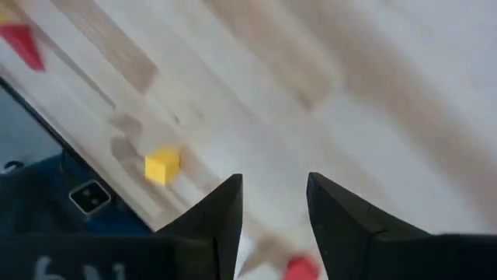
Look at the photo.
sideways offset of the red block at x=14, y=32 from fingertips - 318 mm left
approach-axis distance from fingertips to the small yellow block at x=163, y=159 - 180 mm
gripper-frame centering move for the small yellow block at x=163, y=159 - 117 mm left, 71 mm down
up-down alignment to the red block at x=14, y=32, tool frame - 74 mm up
